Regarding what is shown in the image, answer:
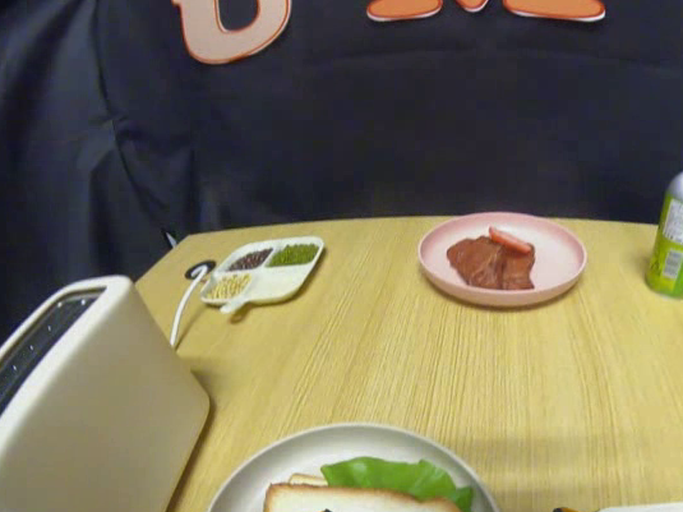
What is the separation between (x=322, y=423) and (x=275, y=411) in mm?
49

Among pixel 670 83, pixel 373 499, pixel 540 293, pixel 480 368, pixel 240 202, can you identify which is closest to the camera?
pixel 373 499

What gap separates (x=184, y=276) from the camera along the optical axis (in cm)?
65.8

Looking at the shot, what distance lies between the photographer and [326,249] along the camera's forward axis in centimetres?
63.1

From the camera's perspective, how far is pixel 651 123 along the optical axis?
503 millimetres

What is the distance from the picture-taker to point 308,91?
726 mm

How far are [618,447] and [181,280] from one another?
25.04 inches

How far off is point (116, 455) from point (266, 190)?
0.732 m

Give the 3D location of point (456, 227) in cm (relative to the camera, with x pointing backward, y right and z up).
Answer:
(-56.0, 15.4, 4.7)

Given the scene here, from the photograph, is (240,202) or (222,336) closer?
(222,336)

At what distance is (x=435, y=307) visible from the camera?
44.3 centimetres

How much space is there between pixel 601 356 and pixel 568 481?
0.156 m

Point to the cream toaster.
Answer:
[72, 424]

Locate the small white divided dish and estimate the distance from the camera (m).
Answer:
(263, 268), 0.573 m

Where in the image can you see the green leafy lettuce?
[404, 475]

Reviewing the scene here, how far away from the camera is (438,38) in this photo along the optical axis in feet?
1.905

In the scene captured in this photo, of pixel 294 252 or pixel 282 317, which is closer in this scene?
pixel 282 317

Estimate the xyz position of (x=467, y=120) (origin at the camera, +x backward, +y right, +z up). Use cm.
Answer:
(-64.1, 18.8, 26.5)

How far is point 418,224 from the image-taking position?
660 millimetres

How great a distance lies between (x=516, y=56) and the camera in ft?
1.799
